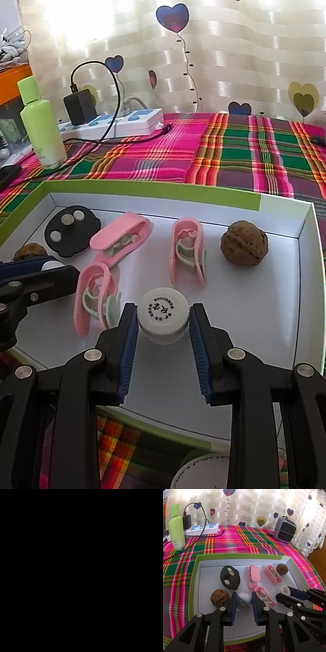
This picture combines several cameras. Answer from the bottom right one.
Prompt: For this image, determine the depth of the small white plug at 244,599. Reply in plain English.
Response: Measured from the camera, the small white plug at 244,599 is 10.5 centimeters away.

Prompt: How far does the camera sit from the walnut at 219,598? Reply in plain English.
Response: Looking through the camera, the walnut at 219,598 is about 9.9 centimeters away.

Prompt: What depth does the camera see the spot at 306,569 at? Reply in plain English.
Response: The depth of the spot at 306,569 is 24.9 centimeters.

